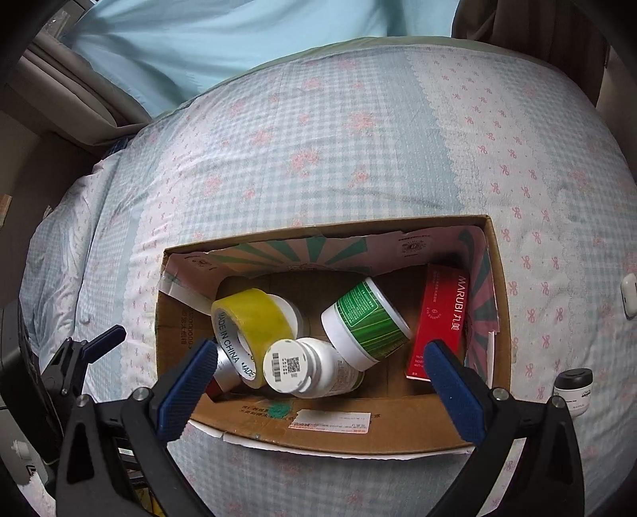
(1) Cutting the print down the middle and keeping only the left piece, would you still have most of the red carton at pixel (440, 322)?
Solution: no
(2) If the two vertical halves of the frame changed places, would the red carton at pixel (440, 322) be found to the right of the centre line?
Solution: no
